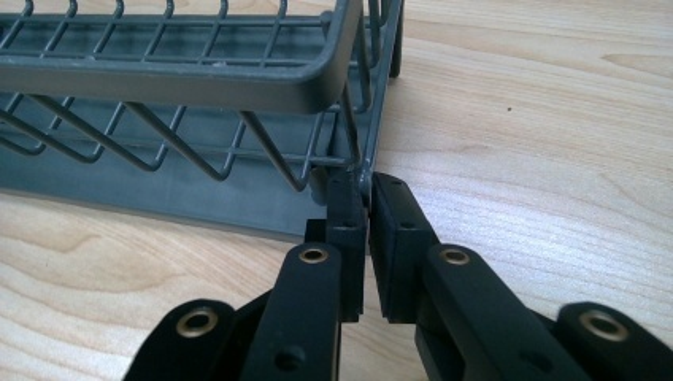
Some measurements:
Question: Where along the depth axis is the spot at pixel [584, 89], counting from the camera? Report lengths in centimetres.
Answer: Approx. 15.7 cm

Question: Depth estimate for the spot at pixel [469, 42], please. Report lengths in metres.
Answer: Approx. 0.178 m

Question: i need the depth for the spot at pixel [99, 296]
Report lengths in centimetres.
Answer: Approx. 15.4 cm

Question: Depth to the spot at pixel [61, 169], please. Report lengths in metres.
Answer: Approx. 0.166 m

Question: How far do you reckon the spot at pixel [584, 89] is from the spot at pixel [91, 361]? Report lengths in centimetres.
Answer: Approx. 24.7 cm

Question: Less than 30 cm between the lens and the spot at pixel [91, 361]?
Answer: Yes

